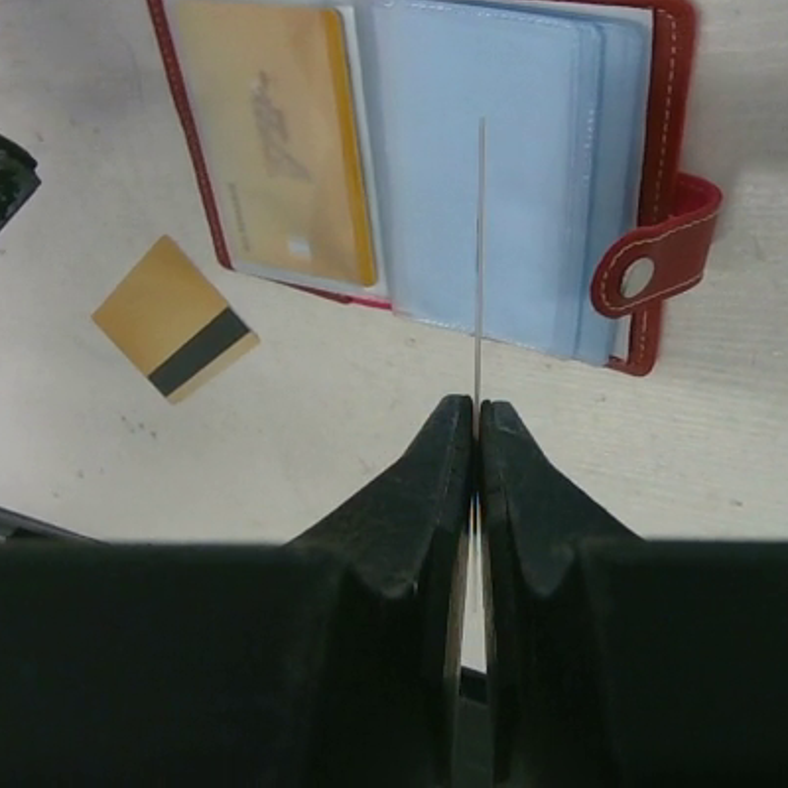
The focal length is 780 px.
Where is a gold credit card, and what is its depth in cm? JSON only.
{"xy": [264, 67], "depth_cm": 21.5}
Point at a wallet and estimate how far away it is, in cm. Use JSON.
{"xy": [343, 97], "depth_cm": 21.0}
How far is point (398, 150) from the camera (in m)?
0.211
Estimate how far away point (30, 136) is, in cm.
29.1
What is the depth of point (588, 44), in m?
0.174
